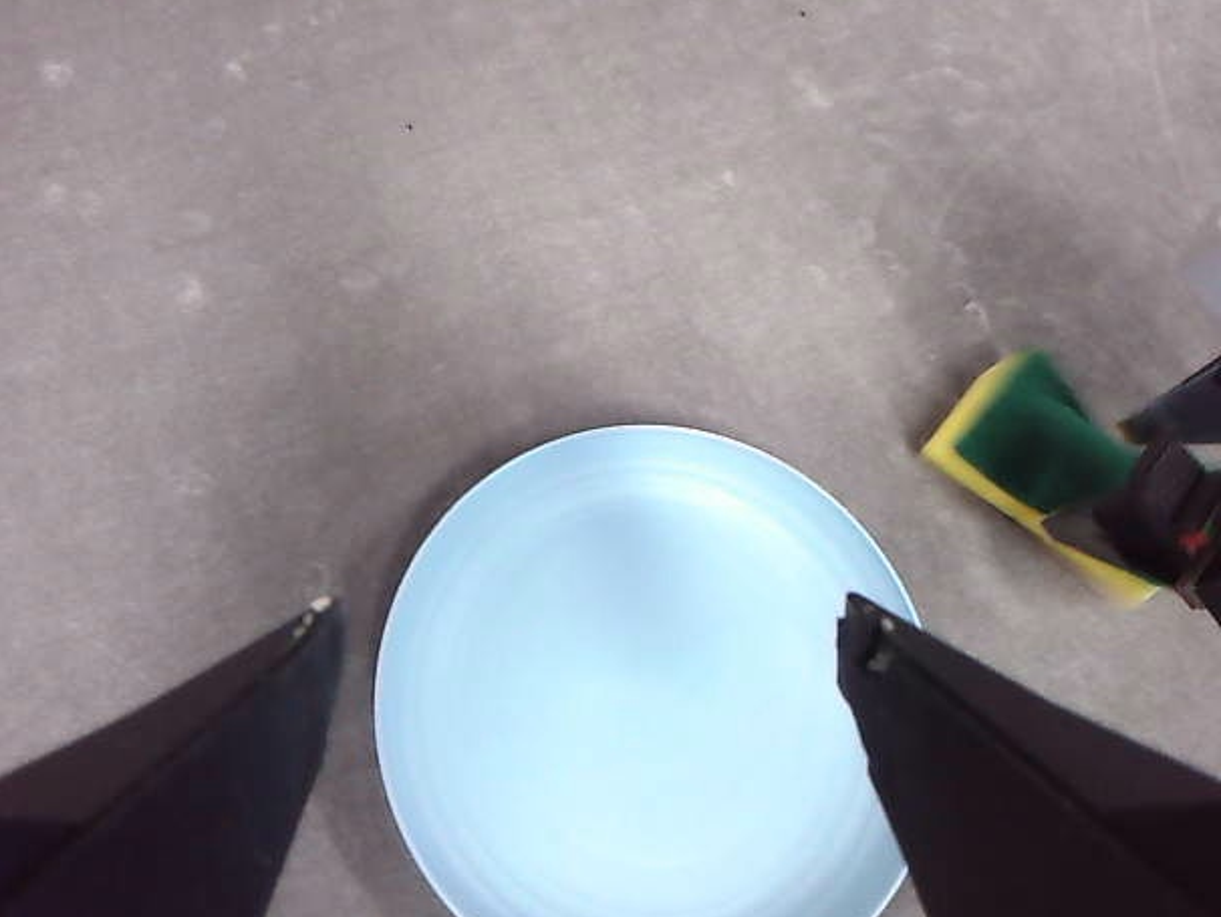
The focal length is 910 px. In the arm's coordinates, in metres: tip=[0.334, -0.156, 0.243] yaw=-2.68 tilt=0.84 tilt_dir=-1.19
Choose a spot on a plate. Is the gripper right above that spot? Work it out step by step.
Plate: at (619, 738)
Spot straight below the gripper: (544, 820)
Offset right in the picture ≈ 0.027 m
Offset up in the picture ≈ 0.028 m
Picture right, in the arm's axes = (cos(yaw), sin(yaw)) = (cos(-2.68), sin(-2.68)) = (-0.895, -0.445)
Picture up, in the arm's axes = (-sin(yaw), cos(yaw)) = (0.445, -0.895)
Move = offset right · picture right + offset up · picture up = 0.027 · (-0.895, -0.445) + 0.028 · (0.445, -0.895) = (-0.012, -0.037) m
Target = tip + move = (0.334, -0.156) + (-0.012, -0.037) = (0.322, -0.193) m
Length of the move = √((-0.012)² + (-0.037)²) = 0.039 m
Lined up (within 0.02 m)? 0.039 ≥ 0.02, so no
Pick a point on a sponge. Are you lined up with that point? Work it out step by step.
Sponge: at (1016, 440)
Spot straight below the gripper: (544, 820)
Offset right in the picture ≈ 0.194 m
Offset up in the picture ≈ 0.145 m
Picture right, in the arm's axes = (cos(yaw), sin(yaw)) = (cos(-2.68), sin(-2.68)) = (-0.895, -0.445)
Picture up, in the arm's axes = (-sin(yaw), cos(yaw)) = (0.445, -0.895)
Move = offset right · picture right + offset up · picture up = 0.194 · (-0.895, -0.445) + 0.145 · (0.445, -0.895) = (-0.109, -0.216) m
Target = tip + move = (0.334, -0.156) + (-0.109, -0.216) = (0.225, -0.372) m
Length of the move = √((-0.109)² + (-0.216)²) = 0.242 m
Lined up (within 0.02 m)? 0.242 ≥ 0.02, so no
